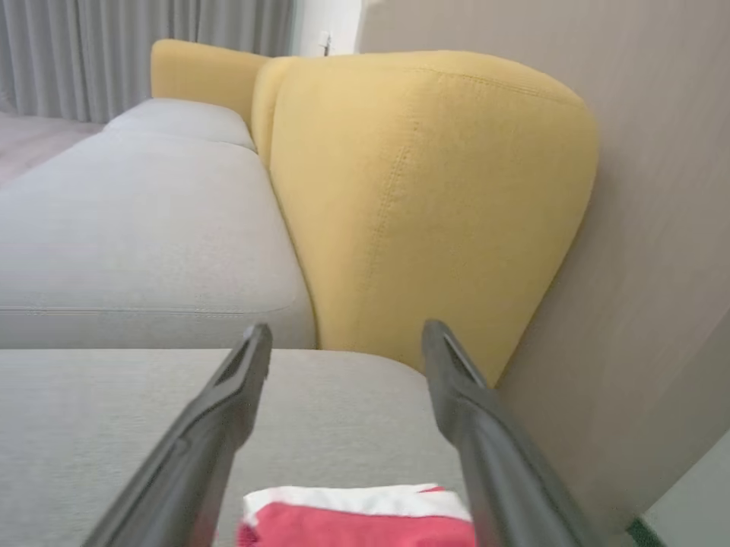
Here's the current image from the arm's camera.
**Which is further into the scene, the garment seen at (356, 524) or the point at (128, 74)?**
The point at (128, 74) is farther.

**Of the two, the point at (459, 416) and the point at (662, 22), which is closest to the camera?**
The nearer one is the point at (459, 416).

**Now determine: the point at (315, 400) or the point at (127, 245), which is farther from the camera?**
Probably the point at (127, 245).

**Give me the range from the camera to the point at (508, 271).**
The camera is 0.507 m from the point at (508, 271).

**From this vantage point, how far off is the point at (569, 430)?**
0.537 m from the camera.

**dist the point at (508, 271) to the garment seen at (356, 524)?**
approx 0.398 m

